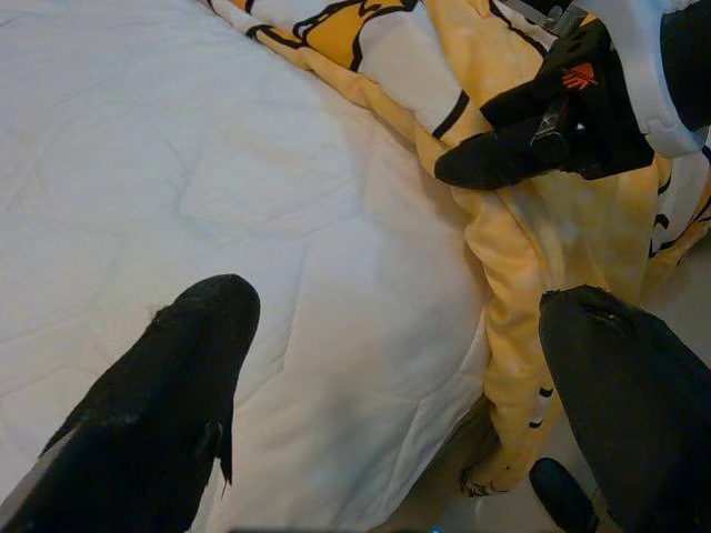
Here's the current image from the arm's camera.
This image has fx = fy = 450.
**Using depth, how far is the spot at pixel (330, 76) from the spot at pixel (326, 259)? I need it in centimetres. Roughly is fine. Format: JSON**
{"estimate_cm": 15}

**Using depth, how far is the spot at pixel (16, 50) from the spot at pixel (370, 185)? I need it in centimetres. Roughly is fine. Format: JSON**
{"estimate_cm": 32}

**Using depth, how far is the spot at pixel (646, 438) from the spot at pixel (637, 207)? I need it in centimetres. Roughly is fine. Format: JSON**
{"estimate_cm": 30}

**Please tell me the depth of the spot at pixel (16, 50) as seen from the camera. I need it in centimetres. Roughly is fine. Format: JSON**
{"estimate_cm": 36}

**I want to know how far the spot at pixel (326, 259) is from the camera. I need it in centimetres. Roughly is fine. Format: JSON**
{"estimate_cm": 27}

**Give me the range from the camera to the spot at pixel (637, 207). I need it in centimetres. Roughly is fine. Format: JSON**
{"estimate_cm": 32}

